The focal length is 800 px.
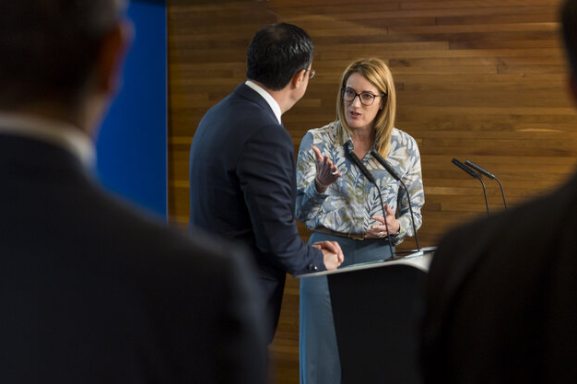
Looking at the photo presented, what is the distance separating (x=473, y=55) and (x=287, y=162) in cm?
213

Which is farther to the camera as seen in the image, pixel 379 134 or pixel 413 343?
pixel 379 134

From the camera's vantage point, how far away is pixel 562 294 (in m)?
0.92

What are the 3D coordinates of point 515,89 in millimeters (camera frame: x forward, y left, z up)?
(4450, -1265, 569)

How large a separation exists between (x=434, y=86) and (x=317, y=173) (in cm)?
166

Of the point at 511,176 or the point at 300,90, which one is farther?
the point at 511,176

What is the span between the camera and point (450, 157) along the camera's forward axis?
4620mm

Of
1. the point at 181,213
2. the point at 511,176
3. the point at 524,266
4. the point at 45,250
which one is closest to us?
the point at 45,250

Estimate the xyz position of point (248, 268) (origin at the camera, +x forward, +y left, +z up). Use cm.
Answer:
(79, 4, -8)

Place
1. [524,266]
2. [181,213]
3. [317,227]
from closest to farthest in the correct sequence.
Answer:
[524,266]
[317,227]
[181,213]

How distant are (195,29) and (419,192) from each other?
218cm

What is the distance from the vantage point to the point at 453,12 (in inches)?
180

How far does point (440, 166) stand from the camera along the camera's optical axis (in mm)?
4647

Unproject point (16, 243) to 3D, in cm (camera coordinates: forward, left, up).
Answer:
(71, 24, -5)

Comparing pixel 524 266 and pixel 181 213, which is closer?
pixel 524 266

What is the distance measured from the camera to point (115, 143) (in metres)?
4.70

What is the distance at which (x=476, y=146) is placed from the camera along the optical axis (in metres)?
4.56

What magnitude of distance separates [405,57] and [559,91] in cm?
91

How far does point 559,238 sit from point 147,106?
436 cm

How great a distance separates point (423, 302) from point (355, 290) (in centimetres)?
166

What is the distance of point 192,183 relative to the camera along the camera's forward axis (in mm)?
2904

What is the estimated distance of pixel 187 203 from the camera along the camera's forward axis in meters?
5.33

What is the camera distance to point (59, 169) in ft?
2.40
